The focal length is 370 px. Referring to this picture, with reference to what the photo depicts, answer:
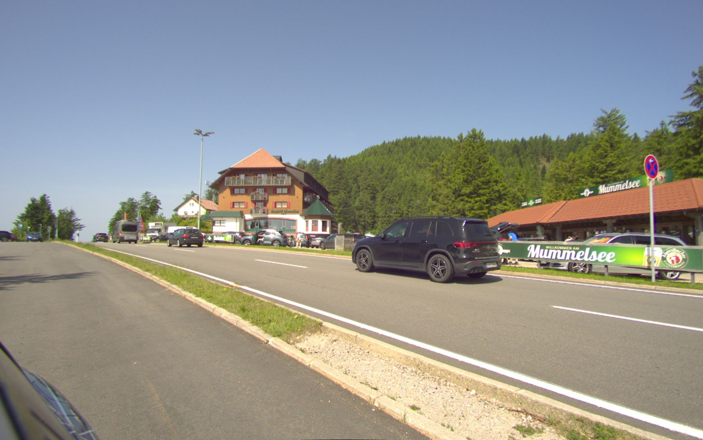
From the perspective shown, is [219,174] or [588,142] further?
[219,174]

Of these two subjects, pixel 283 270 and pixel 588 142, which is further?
pixel 588 142

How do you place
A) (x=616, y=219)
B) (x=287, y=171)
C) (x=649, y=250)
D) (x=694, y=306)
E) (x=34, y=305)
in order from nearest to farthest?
(x=694, y=306) < (x=34, y=305) < (x=649, y=250) < (x=616, y=219) < (x=287, y=171)

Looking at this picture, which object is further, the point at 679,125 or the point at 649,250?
the point at 679,125

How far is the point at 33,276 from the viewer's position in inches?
427

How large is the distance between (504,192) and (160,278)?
215 ft

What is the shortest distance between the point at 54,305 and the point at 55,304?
7.6 inches

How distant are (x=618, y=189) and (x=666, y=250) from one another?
3187 cm

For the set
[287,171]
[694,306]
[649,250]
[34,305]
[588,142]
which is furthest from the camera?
[287,171]

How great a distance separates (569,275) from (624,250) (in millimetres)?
1487

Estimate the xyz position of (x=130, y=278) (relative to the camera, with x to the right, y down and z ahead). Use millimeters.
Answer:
(-6004, 1628, 10191)

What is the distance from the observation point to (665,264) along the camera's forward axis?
8931 mm

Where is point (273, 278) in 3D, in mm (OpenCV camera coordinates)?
(-1987, 1574, 9972)

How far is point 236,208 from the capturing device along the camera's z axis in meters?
77.3

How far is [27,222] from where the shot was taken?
246 feet

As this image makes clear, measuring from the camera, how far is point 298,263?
14.4m

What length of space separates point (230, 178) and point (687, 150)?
75689mm

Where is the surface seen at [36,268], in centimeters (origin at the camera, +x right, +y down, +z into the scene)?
(-1099, 171, 1297)

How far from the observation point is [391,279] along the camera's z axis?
985 cm

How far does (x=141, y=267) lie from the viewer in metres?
12.1

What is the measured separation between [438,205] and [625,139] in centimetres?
3037

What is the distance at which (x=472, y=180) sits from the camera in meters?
66.7

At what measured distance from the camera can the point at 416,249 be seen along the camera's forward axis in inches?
384
